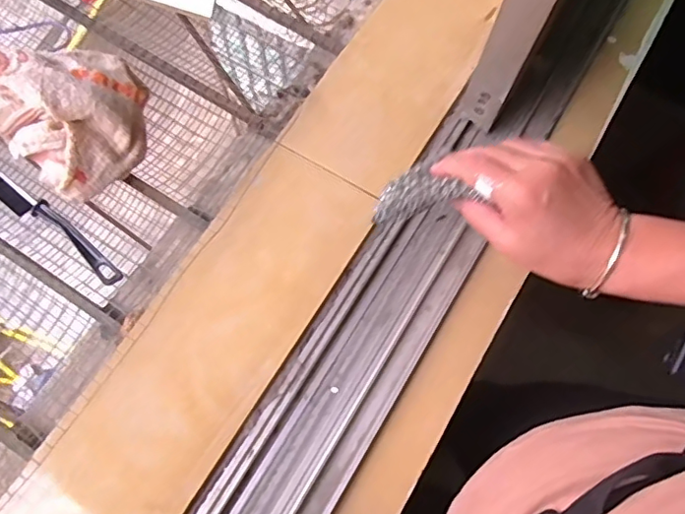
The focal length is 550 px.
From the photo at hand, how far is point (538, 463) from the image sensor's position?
1.135 ft

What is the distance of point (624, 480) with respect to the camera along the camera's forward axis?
0.998 ft

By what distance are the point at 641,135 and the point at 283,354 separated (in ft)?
4.295

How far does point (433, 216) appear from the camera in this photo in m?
0.473

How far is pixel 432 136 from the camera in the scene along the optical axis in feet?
1.660

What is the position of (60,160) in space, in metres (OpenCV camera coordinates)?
(-0.234, -0.080, 0.458)

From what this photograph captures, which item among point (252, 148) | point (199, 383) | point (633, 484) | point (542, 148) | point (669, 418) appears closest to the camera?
point (633, 484)

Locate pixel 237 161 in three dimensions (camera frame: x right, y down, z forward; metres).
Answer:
(-0.097, -0.088, 0.514)

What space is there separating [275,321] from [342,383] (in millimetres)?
71

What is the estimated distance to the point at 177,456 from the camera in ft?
1.320

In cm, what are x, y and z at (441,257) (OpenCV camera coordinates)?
(8.3, 0.0, 46.5)

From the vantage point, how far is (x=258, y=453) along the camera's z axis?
0.417 metres

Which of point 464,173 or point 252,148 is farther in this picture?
point 252,148

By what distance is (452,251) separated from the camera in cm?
46.8

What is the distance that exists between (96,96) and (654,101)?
1383mm

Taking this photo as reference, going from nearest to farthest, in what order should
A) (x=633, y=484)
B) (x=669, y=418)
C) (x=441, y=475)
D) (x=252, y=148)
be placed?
(x=633, y=484), (x=669, y=418), (x=252, y=148), (x=441, y=475)

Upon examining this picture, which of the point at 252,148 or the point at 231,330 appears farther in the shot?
the point at 252,148

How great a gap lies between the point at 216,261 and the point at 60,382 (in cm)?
15.8

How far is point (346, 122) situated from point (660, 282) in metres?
0.282

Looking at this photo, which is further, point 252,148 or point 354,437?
point 252,148

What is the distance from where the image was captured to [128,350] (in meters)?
0.419

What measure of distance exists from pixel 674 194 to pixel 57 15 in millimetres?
1311

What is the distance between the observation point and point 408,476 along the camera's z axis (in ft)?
1.311
